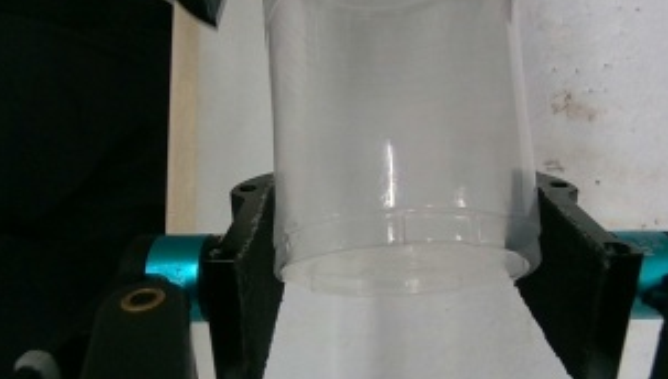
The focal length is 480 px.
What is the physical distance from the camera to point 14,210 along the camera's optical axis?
36.1cm

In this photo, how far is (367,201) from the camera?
0.246 ft

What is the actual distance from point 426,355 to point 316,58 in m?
0.153

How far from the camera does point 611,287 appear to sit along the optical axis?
0.233ft

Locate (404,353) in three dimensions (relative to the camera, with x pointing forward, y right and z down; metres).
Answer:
(0.198, 0.029, 0.068)

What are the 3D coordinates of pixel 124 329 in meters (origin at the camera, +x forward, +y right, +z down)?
(0.060, -0.026, 0.017)

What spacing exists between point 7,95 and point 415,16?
0.382 m

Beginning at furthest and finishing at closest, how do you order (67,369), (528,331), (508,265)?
(528,331)
(508,265)
(67,369)

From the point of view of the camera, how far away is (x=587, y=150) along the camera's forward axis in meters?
0.217

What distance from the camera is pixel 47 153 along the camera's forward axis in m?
0.361

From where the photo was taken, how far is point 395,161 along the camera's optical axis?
7.5 cm

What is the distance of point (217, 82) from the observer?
0.755 ft

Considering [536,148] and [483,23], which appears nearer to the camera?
[483,23]

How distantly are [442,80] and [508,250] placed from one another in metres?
0.030

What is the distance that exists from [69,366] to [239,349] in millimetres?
24

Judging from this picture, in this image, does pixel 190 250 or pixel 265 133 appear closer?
pixel 190 250

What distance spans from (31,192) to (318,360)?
11.06 inches

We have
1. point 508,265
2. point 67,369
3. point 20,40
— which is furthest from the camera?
point 20,40

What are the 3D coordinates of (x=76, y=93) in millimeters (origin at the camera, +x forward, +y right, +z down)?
(367, -195, -73)

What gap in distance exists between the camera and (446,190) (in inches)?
2.95

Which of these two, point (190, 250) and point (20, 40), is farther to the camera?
point (20, 40)

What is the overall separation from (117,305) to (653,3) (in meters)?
0.276

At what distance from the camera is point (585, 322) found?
76 mm
